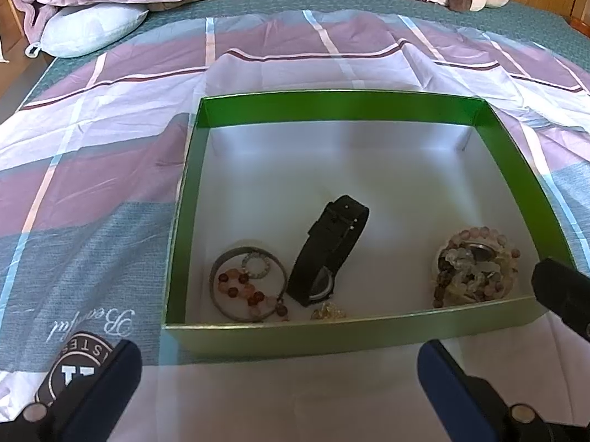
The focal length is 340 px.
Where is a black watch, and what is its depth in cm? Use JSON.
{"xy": [334, 235], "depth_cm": 20.9}
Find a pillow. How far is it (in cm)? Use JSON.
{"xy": [77, 31], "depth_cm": 47.8}
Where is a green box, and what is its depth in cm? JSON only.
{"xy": [396, 112], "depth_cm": 28.5}
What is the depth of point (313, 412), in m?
0.205
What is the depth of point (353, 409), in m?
0.204
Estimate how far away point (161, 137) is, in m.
0.335
